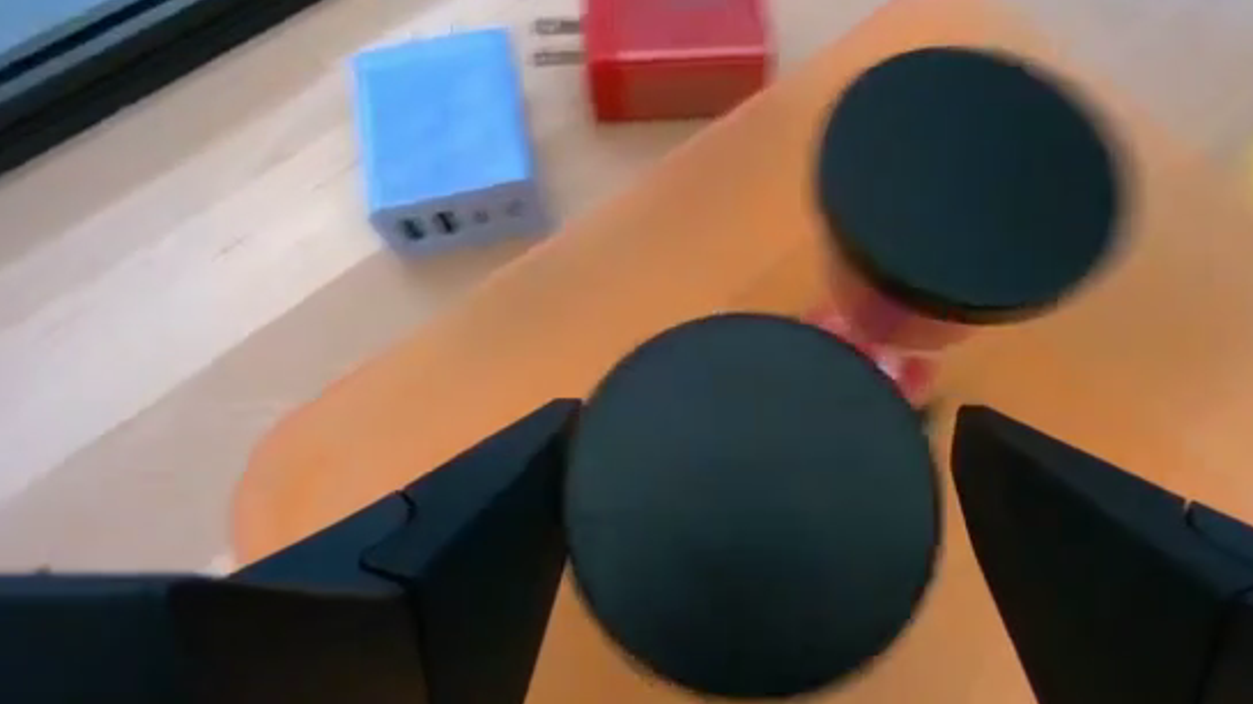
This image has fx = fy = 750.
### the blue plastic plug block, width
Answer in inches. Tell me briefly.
Just about 1.7 inches.

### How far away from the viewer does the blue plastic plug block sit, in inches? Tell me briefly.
8.1 inches.

